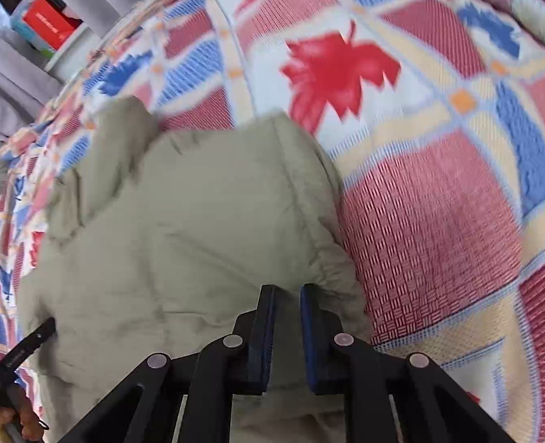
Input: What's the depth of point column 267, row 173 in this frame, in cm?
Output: It's 12.9 cm away.
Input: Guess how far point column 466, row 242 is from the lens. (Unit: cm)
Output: Close to 10.0 cm.
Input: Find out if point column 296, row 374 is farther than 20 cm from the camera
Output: no
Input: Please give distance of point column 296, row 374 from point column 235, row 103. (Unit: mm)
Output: approx 235 mm
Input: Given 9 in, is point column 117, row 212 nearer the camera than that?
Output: yes
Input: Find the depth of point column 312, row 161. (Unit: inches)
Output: 5.0 in from the camera.
